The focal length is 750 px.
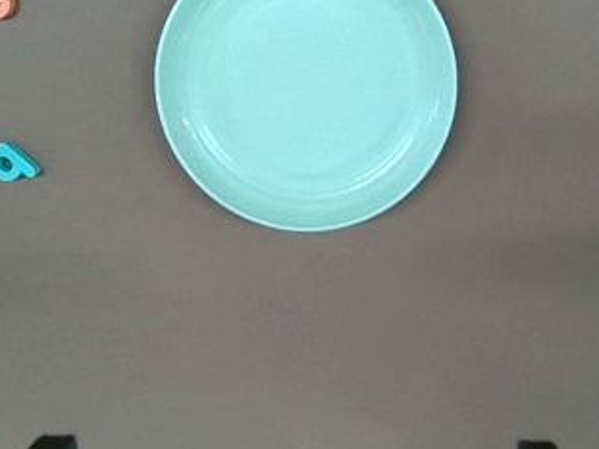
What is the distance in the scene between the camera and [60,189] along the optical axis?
0.55 m

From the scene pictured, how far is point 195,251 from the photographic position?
1.827ft

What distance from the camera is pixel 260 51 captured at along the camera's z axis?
498mm

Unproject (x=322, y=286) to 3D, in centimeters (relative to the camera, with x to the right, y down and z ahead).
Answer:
(1.8, 4.5, 55.9)

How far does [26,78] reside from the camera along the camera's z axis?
1.712 feet

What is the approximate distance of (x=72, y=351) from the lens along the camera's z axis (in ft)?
1.94

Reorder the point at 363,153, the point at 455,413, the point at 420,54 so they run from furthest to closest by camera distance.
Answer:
the point at 455,413, the point at 363,153, the point at 420,54

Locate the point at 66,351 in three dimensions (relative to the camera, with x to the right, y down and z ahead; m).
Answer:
(-0.178, 0.097, 0.593)

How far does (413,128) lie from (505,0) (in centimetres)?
10.4

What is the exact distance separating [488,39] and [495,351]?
23.7cm

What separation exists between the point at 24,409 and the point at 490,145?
417 millimetres

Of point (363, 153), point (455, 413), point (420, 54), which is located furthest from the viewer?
point (455, 413)

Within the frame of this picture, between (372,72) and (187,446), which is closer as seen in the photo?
(372,72)

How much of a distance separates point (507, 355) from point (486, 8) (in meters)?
0.26

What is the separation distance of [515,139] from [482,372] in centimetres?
18.5

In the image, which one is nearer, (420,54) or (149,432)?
(420,54)

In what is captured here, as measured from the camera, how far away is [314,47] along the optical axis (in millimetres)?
495

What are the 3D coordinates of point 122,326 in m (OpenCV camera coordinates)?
(-0.133, 0.077, 0.582)

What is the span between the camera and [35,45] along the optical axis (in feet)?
1.69

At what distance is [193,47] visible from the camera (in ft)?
1.62

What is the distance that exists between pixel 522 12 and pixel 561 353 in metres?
0.26

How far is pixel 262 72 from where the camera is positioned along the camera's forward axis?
50.3 cm

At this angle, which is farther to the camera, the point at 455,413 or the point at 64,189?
the point at 455,413
